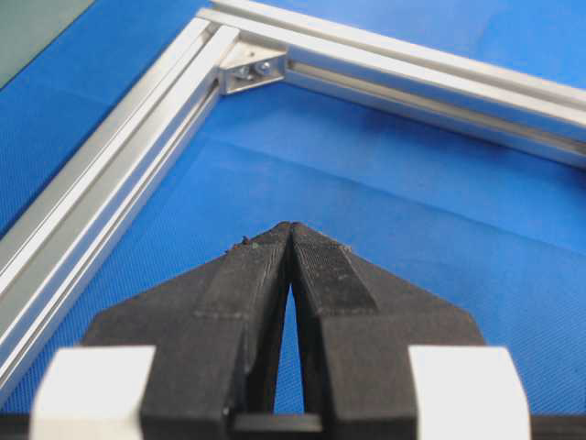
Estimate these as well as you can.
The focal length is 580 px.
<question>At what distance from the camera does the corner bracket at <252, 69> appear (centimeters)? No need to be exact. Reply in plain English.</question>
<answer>The distance between the lens and the corner bracket at <252, 69> is 31cm.</answer>
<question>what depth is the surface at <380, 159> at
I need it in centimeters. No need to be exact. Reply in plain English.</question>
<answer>Along the camera's viewing axis, the surface at <380, 159> is 29cm out.</answer>
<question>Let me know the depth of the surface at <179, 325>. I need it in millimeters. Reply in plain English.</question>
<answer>Along the camera's viewing axis, the surface at <179, 325> is 76mm out.</answer>
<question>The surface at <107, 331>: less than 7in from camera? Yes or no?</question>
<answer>yes</answer>
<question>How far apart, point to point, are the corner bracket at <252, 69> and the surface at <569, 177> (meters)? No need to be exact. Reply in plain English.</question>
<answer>The distance of the corner bracket at <252, 69> from the surface at <569, 177> is about 0.17m.</answer>
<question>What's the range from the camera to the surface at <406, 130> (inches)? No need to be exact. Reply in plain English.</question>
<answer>The camera is separated from the surface at <406, 130> by 12in.</answer>
